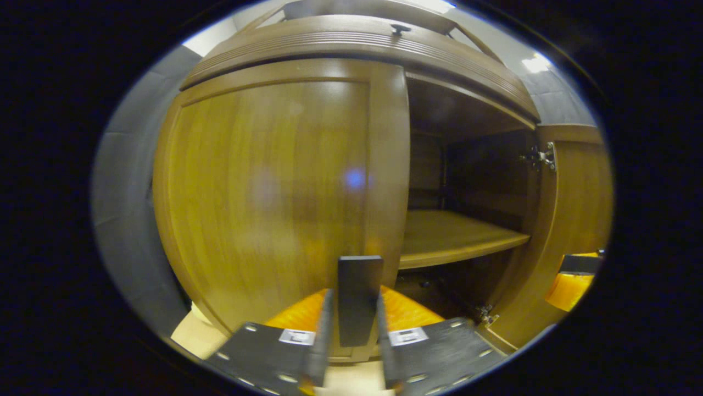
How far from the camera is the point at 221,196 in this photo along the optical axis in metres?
0.131

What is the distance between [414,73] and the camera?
13.6cm

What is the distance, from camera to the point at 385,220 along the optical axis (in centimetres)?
14.6

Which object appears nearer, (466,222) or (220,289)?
(220,289)

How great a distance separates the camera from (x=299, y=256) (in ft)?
0.479

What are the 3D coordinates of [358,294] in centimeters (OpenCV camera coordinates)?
(0.6, 8.1, 11.7)

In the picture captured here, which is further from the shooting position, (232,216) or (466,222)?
(466,222)

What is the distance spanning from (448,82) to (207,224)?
0.322 metres

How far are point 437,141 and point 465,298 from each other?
0.571 m

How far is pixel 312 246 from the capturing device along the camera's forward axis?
14.5cm

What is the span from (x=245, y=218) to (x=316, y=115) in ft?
0.389

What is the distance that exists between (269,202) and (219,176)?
6.0 cm

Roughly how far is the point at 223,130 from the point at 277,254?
14.4 centimetres

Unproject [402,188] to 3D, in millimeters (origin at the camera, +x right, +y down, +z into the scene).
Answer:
(44, -12, 142)

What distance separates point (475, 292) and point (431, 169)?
17.85 inches

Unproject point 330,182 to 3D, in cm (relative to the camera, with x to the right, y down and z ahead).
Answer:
(-1.6, -1.6, 13.9)

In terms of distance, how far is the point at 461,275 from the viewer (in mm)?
385

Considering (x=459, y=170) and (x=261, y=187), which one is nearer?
(x=261, y=187)

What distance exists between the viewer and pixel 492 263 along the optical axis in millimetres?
277

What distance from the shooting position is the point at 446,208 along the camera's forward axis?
51.9 centimetres

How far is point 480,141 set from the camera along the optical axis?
33.4cm
